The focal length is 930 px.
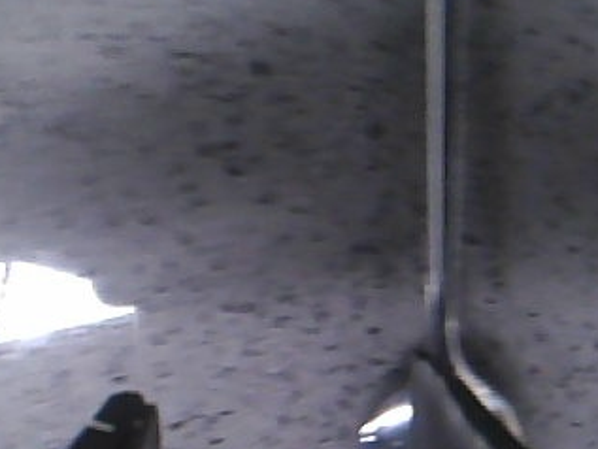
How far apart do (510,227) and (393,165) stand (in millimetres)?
28

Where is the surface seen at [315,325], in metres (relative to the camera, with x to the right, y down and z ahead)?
(0.004, 0.021, 0.194)

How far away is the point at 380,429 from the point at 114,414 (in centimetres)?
10.4

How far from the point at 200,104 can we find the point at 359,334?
0.058 m

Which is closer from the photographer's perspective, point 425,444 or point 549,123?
point 425,444

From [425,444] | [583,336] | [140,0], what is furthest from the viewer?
[583,336]

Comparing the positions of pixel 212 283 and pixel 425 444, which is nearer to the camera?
pixel 425 444

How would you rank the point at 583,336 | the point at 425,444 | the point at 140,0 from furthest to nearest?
the point at 583,336 > the point at 140,0 > the point at 425,444

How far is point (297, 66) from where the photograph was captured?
0.183m

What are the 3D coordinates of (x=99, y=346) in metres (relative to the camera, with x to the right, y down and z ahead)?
(-0.041, 0.025, 0.189)

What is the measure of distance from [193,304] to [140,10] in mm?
60

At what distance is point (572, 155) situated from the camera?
0.194m

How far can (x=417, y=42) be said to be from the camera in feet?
0.608

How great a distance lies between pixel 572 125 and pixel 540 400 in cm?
5.9

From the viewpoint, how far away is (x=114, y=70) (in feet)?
0.587

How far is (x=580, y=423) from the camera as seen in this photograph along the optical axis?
20.5cm

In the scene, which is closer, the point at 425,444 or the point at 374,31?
the point at 425,444

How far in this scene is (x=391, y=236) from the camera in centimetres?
19.2

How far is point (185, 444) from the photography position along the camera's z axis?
0.195m

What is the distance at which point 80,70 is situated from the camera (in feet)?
0.585

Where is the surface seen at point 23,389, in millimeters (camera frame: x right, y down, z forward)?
(-56, 34, 189)

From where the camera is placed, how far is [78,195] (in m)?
0.183

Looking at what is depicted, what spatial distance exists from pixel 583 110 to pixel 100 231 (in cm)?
10.1
